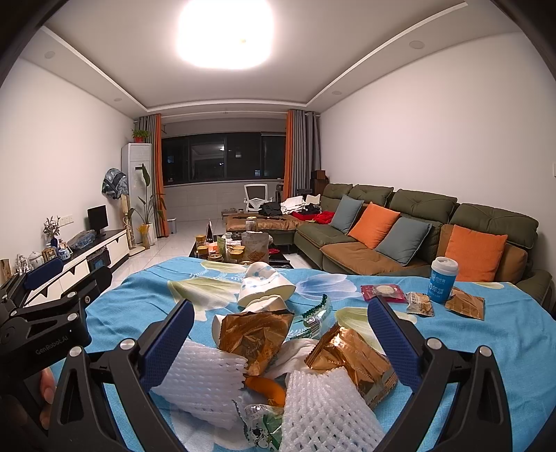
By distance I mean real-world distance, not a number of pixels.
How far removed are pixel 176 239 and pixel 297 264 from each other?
2275 millimetres

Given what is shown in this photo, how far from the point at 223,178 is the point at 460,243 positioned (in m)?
4.462

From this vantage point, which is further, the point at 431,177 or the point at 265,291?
the point at 431,177

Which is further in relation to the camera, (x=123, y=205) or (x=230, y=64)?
(x=123, y=205)

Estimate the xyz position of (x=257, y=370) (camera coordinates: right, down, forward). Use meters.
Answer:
(-0.022, 0.129, 0.183)

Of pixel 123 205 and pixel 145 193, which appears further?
pixel 145 193

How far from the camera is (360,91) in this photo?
2258mm

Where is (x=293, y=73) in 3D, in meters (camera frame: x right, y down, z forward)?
(0.169, -2.174, 2.158)

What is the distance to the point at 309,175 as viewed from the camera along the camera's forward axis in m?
3.703

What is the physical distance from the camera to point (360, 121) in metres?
2.357

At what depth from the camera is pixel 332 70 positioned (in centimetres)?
201.4

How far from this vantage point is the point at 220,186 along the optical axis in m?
4.537

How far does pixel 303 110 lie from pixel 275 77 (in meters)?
1.193

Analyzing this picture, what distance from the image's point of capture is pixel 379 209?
1733 millimetres

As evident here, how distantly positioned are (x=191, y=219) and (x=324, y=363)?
486.8 cm

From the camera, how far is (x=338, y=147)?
9.832 ft

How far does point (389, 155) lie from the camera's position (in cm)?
193.8

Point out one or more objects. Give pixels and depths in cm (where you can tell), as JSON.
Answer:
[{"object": "blue-and-white cup", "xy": [441, 283], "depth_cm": 29.0}, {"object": "blue floral tablecloth", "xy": [504, 348]}]
